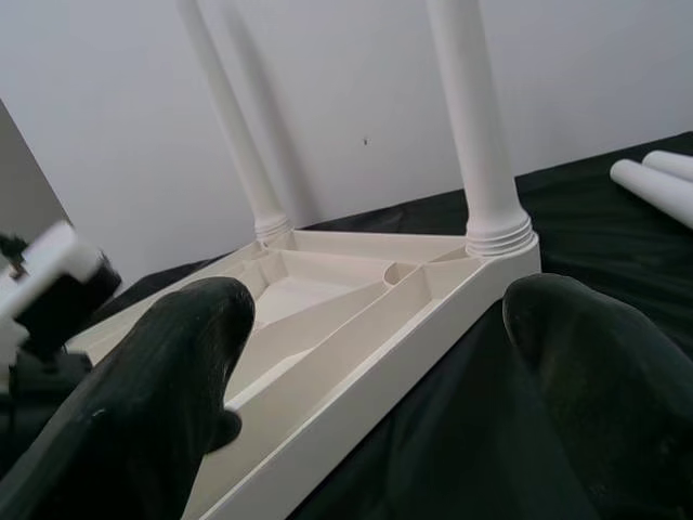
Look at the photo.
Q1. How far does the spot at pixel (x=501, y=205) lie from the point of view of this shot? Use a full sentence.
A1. Along the camera's viewing axis, the spot at pixel (x=501, y=205) is 330 mm out.

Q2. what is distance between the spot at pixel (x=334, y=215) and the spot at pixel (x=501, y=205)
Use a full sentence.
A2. Between the spot at pixel (x=334, y=215) and the spot at pixel (x=501, y=205), the distance is 352 mm.

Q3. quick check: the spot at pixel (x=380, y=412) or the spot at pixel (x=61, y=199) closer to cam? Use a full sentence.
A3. In the comparison between the spot at pixel (x=380, y=412) and the spot at pixel (x=61, y=199), the closer to the camera is the spot at pixel (x=380, y=412).

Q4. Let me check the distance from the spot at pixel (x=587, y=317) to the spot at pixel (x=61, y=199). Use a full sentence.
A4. Going straight from the spot at pixel (x=587, y=317) to the spot at pixel (x=61, y=199) covers 893 mm.

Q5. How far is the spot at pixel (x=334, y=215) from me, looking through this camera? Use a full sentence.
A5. The range from the camera to the spot at pixel (x=334, y=215) is 655 mm.

